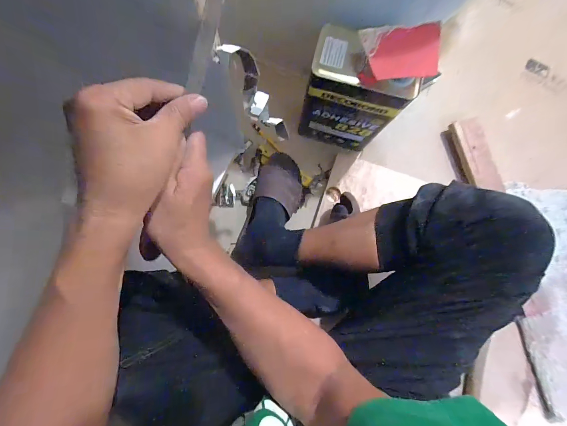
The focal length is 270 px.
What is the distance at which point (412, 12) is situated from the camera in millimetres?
483

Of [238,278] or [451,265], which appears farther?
[451,265]

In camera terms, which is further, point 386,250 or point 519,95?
point 519,95

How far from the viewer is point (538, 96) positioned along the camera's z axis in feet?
2.21

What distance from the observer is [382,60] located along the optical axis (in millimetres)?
366

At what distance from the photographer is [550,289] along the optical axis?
0.59 m

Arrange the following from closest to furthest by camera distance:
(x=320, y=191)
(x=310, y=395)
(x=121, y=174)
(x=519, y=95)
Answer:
(x=121, y=174) → (x=310, y=395) → (x=320, y=191) → (x=519, y=95)

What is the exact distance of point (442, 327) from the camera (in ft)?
1.17

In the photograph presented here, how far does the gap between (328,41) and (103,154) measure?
1.158 ft

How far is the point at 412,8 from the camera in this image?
1.576 feet

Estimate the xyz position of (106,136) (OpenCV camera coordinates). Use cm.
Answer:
(-12.3, -5.3, 18.5)

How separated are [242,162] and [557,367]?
822mm

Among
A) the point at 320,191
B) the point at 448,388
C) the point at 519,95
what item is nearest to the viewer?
the point at 448,388

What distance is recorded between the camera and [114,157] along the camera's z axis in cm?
19.1

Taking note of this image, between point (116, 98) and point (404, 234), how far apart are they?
378mm

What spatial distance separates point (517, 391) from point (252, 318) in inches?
26.50

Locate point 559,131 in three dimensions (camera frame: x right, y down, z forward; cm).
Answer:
(69.5, -20.4, 67.4)

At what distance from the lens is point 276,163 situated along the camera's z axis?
55.7cm

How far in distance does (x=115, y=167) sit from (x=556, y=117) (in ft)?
3.23

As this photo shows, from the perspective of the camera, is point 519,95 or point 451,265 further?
point 519,95

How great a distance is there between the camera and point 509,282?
311 mm

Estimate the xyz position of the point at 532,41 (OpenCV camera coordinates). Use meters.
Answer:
(0.604, -0.416, 0.649)

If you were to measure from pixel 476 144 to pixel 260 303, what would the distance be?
23.89 inches
